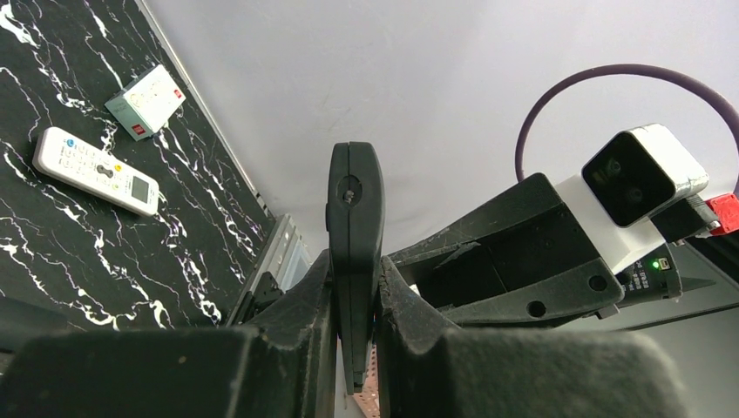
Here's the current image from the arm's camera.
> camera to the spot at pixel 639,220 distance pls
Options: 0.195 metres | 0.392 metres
0.195 metres
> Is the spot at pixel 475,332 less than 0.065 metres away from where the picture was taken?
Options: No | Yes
Yes
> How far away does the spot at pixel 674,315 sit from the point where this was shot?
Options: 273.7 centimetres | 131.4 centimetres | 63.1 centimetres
273.7 centimetres
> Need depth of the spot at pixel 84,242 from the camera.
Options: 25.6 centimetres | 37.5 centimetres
37.5 centimetres
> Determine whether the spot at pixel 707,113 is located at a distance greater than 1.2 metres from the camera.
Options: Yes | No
No
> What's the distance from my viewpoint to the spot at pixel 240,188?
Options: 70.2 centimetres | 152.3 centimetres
70.2 centimetres
